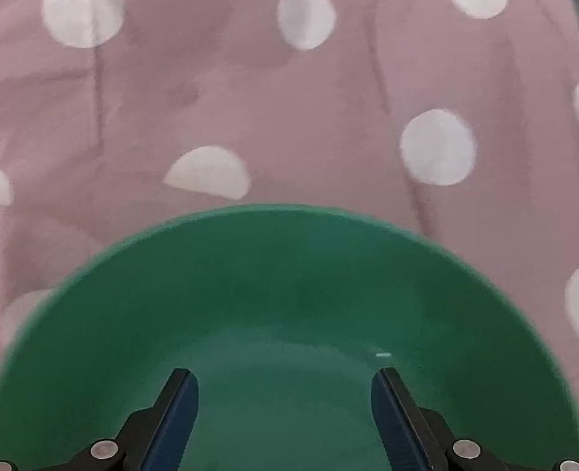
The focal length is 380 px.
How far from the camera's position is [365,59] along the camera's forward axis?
0.320 meters

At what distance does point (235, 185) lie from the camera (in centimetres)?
30.2

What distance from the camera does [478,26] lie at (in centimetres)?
29.4

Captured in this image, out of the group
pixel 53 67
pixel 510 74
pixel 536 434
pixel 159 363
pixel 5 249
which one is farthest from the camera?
pixel 510 74

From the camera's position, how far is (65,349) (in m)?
0.114

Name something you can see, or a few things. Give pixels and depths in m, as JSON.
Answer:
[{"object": "green bowl", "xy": [288, 275], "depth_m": 0.171}]

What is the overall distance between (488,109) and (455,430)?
0.871 ft

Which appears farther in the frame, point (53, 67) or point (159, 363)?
point (53, 67)

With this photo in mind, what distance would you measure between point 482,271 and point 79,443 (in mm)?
283

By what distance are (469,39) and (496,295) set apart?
0.274 metres

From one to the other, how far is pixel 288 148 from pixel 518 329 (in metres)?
0.238

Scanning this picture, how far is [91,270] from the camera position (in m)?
0.119

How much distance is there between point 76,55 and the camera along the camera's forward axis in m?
0.235

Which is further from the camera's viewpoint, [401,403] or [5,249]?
[5,249]

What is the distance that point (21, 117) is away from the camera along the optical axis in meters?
0.239

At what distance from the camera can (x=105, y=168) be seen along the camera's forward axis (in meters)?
0.284

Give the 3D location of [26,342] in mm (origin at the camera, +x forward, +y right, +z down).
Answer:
(97, -85, 32)

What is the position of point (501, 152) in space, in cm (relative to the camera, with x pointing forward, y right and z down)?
(28.5, 18.1, -7.5)
